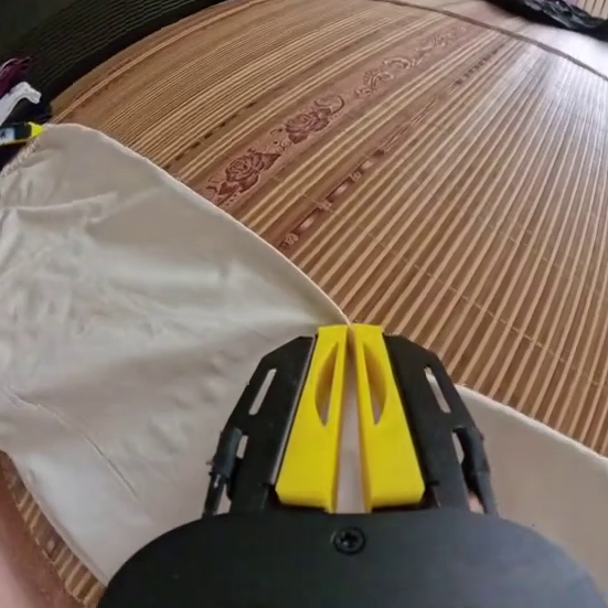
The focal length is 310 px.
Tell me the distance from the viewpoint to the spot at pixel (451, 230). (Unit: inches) Maybe 7.8 in.
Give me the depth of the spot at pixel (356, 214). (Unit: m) The depth is 0.215 m.
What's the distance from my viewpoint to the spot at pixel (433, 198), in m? Depth: 0.211 m.
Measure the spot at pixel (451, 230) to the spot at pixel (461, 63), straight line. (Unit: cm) approx 29.9 cm
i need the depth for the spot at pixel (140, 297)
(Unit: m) That's 0.199 m.
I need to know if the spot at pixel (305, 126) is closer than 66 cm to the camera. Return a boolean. true
